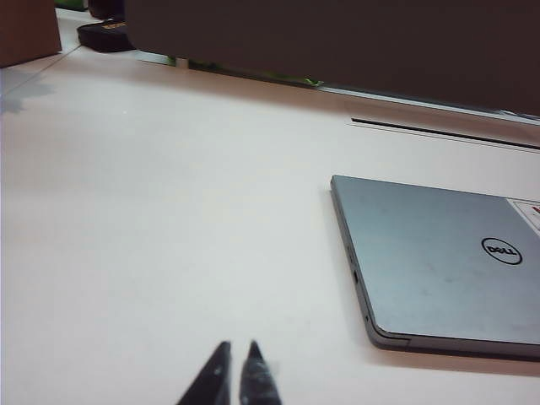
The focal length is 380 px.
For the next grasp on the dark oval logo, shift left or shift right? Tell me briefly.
right

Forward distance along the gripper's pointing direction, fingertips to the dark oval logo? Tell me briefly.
258 mm.

